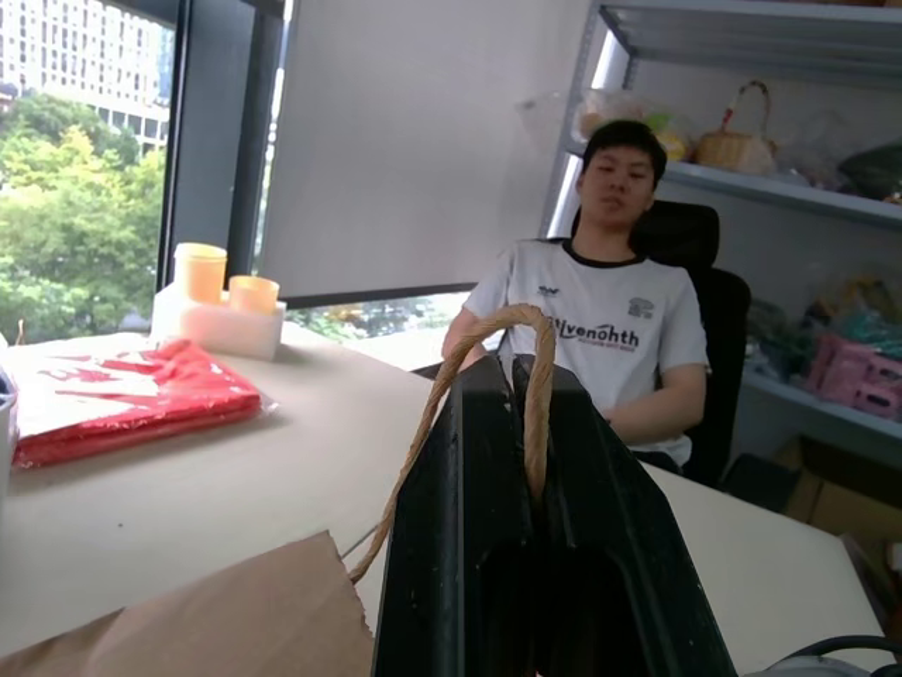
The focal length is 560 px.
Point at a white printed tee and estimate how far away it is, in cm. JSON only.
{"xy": [627, 323], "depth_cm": 105.8}
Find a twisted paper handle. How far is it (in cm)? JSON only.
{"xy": [522, 313], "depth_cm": 8.1}
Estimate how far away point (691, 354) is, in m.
1.034
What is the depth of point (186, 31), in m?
0.974
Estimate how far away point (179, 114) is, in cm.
100.1
